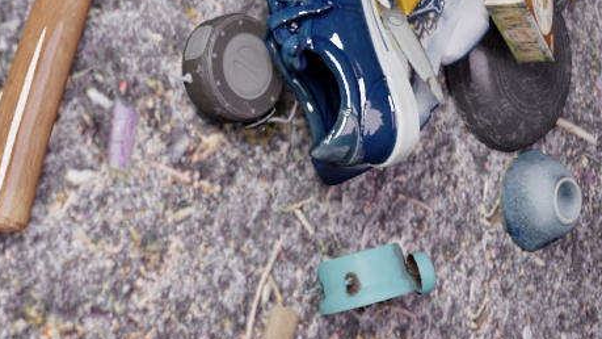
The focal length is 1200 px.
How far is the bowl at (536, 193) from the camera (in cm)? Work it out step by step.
Edge pixels: (535, 149), (535, 250)
True span ≈ 11.0 cm
Span in pixels = 250 - 149 = 101 px
Distance from the camera = focal length * true span / span in pixels = 1200 * 11.0 / 101 = 130.7 cm
